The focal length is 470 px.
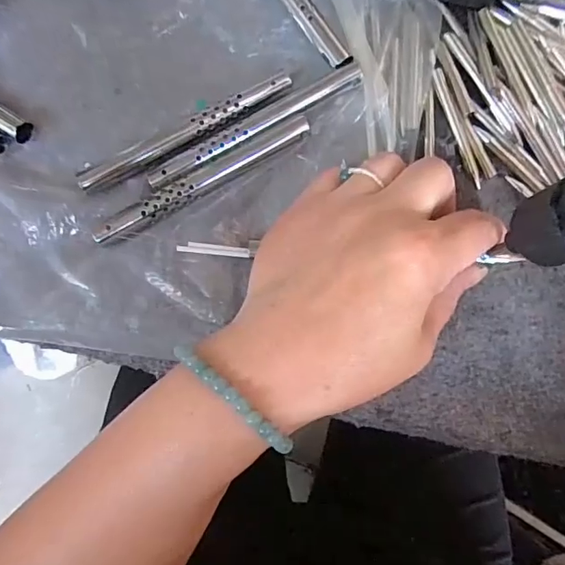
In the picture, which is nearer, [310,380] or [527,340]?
[310,380]

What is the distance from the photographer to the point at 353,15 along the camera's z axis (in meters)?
0.22

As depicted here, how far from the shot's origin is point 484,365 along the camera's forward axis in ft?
0.72

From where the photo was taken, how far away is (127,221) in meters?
0.21

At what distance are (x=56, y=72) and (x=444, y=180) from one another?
18.9 centimetres

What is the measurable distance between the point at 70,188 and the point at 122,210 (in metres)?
0.03

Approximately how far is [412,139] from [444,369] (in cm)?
10.8

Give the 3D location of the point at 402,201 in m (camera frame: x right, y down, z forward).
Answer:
(0.046, -0.031, 0.179)

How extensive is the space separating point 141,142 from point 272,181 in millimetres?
66

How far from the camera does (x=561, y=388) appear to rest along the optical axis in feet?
0.72

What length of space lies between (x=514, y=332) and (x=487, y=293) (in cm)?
2.2

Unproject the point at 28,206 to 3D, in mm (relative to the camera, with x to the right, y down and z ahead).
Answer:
(-117, -35, 216)

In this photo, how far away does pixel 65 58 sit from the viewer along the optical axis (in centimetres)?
22.8

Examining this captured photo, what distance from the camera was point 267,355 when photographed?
167 millimetres

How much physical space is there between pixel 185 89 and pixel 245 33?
4.2cm

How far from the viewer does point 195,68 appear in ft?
0.76

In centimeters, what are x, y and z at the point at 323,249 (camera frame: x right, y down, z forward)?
(1.5, -1.2, 17.5)

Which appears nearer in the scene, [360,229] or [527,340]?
[360,229]

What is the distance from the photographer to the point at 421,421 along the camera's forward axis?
21.7 centimetres

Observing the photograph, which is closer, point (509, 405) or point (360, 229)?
point (360, 229)

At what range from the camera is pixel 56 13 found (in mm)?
231
